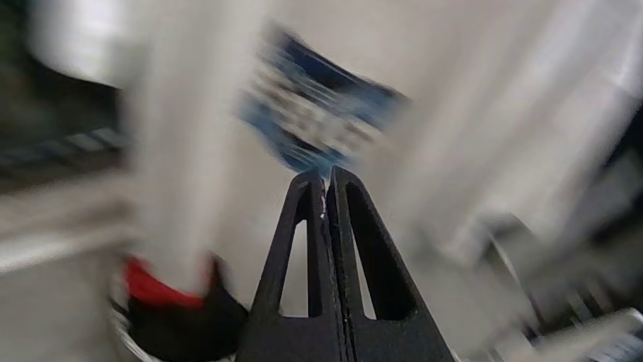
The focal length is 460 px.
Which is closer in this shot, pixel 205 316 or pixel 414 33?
pixel 414 33

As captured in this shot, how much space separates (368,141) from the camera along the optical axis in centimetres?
46.9

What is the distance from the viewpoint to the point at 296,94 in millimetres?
452

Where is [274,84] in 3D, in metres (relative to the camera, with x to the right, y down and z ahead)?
(-0.048, -0.094, 0.454)

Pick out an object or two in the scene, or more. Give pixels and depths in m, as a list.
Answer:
- garment [466, 82]: 0.411 m

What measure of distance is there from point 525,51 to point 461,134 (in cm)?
9.3

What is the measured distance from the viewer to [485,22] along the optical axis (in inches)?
14.68

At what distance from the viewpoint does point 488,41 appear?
383mm

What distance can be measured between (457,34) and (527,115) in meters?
0.106

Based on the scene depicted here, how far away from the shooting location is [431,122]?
445mm

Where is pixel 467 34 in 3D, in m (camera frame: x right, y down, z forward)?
(0.115, -0.116, 0.382)

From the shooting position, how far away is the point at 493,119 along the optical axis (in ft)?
1.432

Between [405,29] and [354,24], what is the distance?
0.042 metres

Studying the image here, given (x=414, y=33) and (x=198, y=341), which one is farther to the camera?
(x=198, y=341)

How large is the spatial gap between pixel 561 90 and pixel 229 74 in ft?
0.988

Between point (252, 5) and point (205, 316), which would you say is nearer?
point (252, 5)

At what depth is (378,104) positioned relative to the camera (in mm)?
441

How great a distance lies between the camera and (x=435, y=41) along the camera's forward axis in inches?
15.41
